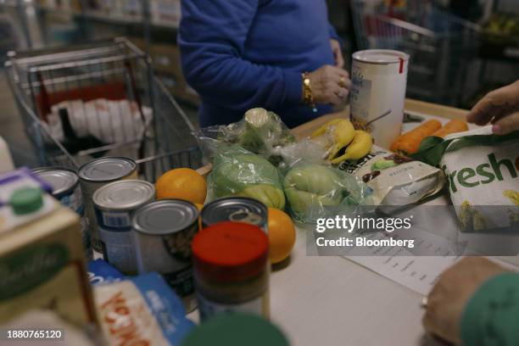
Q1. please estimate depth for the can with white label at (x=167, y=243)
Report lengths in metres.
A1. Depth: 0.782 m.

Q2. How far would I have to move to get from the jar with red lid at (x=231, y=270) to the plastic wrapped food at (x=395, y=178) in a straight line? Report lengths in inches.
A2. Close to 14.8 in.

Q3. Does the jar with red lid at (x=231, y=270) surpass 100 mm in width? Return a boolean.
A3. false

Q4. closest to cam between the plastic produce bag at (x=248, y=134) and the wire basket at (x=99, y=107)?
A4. Looks like the plastic produce bag.

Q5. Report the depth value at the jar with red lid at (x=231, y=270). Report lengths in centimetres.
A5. 71.8 cm or so.

